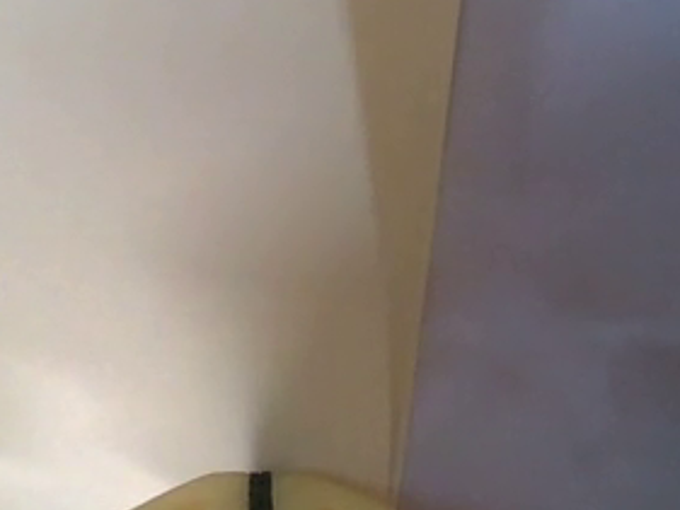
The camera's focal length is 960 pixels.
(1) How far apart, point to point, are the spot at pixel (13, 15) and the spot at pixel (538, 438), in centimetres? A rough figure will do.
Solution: approximately 6cm
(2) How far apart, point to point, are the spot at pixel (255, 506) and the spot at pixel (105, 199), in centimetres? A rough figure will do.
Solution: approximately 3cm
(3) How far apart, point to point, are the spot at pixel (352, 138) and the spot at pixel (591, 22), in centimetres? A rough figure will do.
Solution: approximately 2cm
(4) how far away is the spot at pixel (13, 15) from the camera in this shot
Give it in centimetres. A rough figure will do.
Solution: approximately 9cm
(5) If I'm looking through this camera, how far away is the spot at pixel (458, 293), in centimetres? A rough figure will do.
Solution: approximately 8cm
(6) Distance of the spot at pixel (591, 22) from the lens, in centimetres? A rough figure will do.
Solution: approximately 7cm
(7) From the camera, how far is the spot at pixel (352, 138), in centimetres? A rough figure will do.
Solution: approximately 8cm
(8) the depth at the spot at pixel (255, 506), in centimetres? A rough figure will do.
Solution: approximately 8cm
